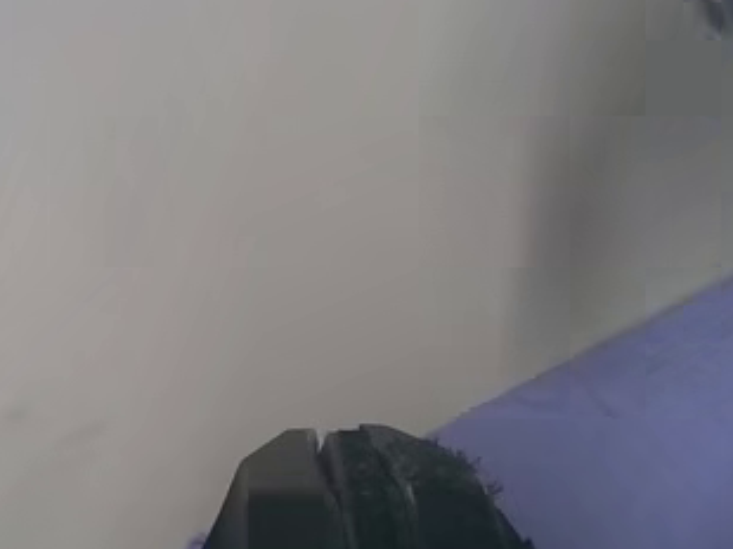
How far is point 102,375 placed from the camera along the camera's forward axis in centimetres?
11.8

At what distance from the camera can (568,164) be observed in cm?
12.5

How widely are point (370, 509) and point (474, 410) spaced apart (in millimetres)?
40

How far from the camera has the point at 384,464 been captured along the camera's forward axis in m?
0.08

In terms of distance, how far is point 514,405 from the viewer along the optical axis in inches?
4.12

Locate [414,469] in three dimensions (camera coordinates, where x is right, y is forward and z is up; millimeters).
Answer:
(4, 76, -16)

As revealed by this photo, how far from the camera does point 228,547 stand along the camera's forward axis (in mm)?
69

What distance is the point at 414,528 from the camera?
0.219ft

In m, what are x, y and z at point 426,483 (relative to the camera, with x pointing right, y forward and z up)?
(0.005, 0.074, -0.017)

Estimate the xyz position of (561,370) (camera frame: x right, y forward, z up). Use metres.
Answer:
(0.022, 0.107, -0.011)

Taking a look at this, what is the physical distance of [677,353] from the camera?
0.333ft

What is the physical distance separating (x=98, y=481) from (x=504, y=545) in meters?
0.06

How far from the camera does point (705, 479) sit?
0.09 metres

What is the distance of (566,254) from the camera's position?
11.8 centimetres

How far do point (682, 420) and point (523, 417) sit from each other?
0.02 m
